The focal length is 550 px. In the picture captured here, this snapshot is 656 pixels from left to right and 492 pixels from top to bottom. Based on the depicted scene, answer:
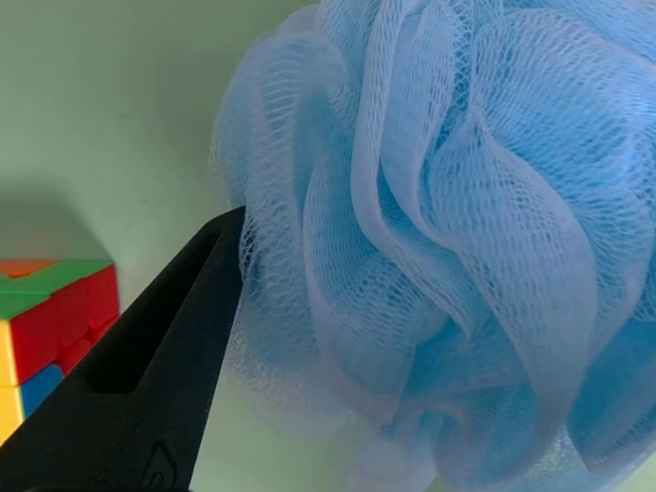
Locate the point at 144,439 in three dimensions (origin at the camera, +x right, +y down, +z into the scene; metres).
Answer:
(-0.023, 0.025, 0.075)

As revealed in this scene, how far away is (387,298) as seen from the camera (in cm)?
9.2

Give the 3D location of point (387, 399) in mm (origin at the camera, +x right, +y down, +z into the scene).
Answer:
(11, 28, 99)

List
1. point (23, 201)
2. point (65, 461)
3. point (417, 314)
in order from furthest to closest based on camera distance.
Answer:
point (23, 201), point (417, 314), point (65, 461)

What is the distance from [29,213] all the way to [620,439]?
0.192 m

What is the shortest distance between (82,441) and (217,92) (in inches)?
5.35

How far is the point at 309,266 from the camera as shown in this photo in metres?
0.095

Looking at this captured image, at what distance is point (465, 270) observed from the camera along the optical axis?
8.5 centimetres

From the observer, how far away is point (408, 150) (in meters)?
0.083

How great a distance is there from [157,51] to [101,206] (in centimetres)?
5.5

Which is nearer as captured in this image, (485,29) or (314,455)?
(485,29)

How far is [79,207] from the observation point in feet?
0.650

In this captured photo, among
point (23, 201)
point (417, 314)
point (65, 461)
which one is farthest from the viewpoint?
point (23, 201)

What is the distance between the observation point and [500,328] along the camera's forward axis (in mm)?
87

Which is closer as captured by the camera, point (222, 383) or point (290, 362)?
point (290, 362)

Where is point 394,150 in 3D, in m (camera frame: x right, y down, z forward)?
(0.010, -0.015, 0.084)

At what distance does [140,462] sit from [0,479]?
0.015 m

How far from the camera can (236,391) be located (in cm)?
20.7

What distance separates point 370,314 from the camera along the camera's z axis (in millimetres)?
93

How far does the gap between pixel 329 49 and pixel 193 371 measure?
5.6cm

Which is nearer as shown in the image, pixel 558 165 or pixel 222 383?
pixel 558 165

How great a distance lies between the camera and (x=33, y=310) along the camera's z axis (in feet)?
0.516

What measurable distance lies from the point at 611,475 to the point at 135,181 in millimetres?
166
